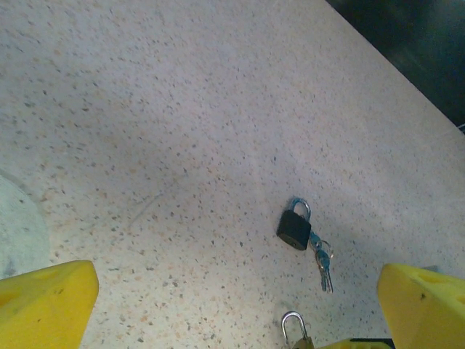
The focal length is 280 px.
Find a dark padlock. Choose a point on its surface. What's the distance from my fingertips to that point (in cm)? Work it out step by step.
Where the fingertips would meet: at (236, 278), depth ≈ 9.3 cm
Dark padlock: at (294, 228), depth ≈ 27.1 cm
Forward = object depth − fingertip depth = 27.1 − 9.3 = 17.8 cm
Right of the fingertips ≈ 5.8 cm
Down from the fingertips ≈ 1.8 cm
Straight-line distance = √(forward² + right² + down²) = √(17.8² + 5.8² + 1.8²) = 18.8 cm
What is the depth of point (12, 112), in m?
0.191
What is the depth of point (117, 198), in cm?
20.7
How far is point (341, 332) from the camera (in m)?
0.270
